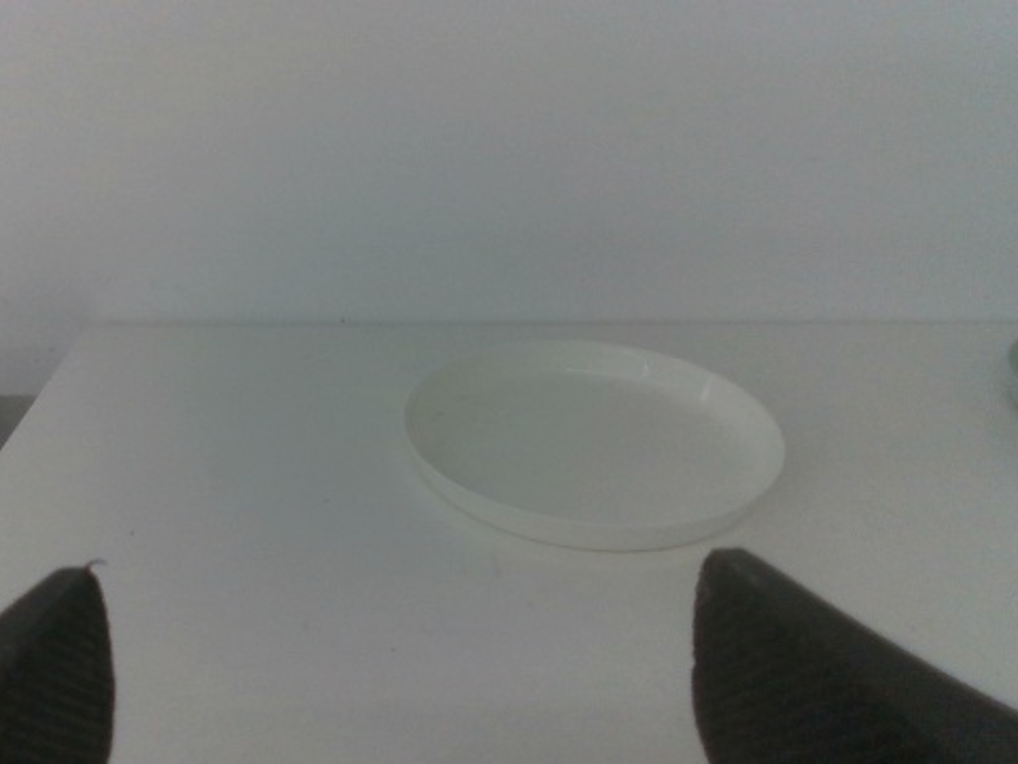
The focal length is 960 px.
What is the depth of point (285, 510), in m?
0.440
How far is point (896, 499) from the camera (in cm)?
44.5
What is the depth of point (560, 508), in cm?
43.8
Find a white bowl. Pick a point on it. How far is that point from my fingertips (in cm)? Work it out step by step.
Where the fingertips would meet: pixel (411, 617), depth ≈ 11.9 cm
White bowl: pixel (605, 448), depth ≈ 48.3 cm
Ahead = object depth - fingertip depth = 48.3 - 11.9 = 36.4 cm
Right of the fingertips ≈ 10.9 cm
Down from the fingertips ≈ 0.3 cm
Total distance = √(ahead² + right² + down²) = √(36.4² + 10.9² + 0.3²) = 38.0 cm
